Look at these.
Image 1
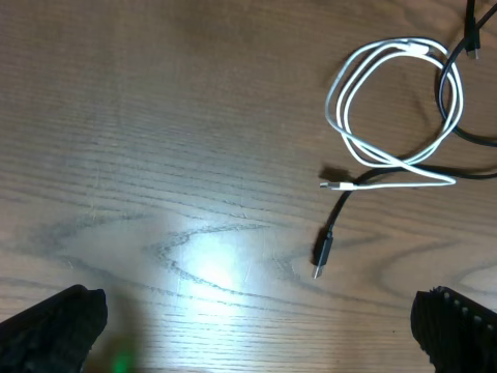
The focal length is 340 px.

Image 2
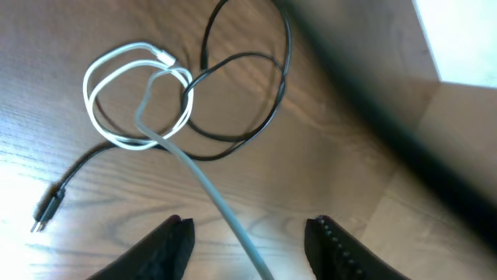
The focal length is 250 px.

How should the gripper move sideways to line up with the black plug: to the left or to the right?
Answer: left
